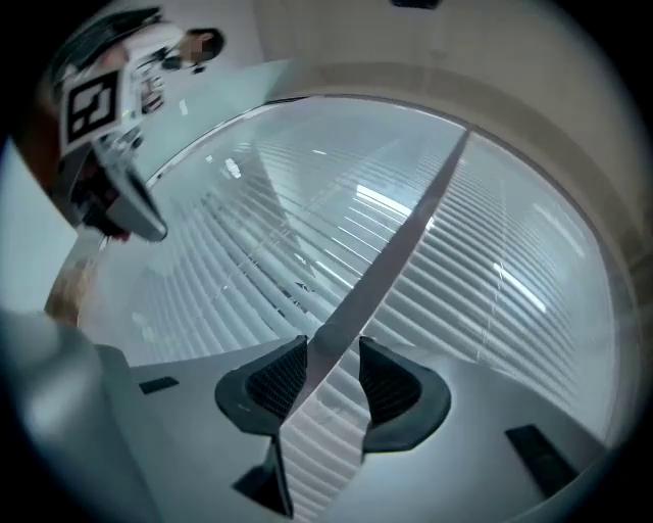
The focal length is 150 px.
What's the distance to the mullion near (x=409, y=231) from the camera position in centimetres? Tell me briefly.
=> 19.3 centimeters.
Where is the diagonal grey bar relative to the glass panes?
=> between the two panes
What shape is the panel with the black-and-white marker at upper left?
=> roughly square
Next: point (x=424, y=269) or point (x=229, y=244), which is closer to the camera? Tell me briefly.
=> Looks like point (x=424, y=269).
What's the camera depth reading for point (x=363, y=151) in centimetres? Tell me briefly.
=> Roughly 30.6 centimeters from the viewpoint.
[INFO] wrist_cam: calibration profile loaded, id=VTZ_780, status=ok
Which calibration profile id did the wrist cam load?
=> The wrist cam loaded calibration profile VTZ_780.
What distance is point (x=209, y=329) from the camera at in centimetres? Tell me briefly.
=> Estimated at 17.3 centimeters.
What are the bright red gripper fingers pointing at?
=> The gripper fingers are black, not red, and they point toward the glass with the slatted blinds.
